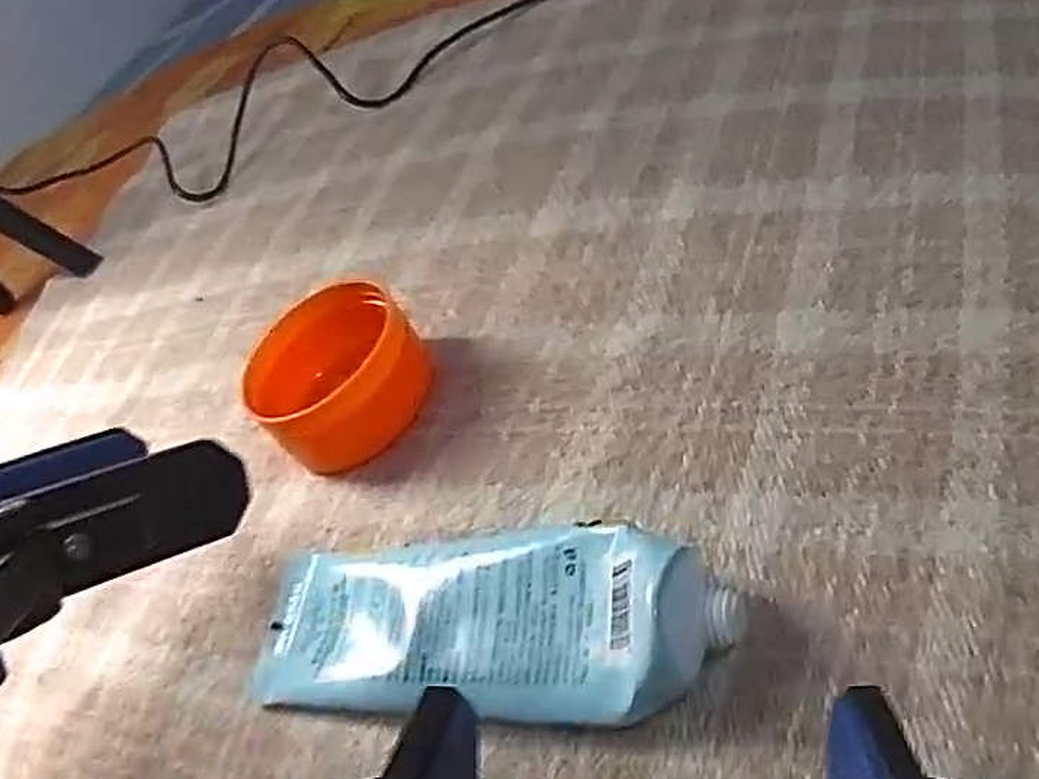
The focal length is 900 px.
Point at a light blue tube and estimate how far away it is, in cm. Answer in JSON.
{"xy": [595, 622], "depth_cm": 15.4}
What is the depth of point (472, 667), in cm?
15.9
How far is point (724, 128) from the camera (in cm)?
24.7
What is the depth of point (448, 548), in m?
0.17
